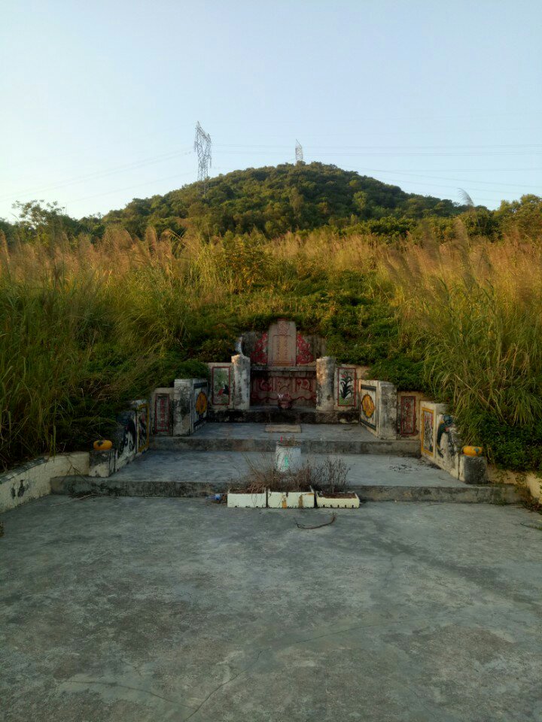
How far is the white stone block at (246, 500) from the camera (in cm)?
434.4
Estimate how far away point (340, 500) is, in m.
4.355
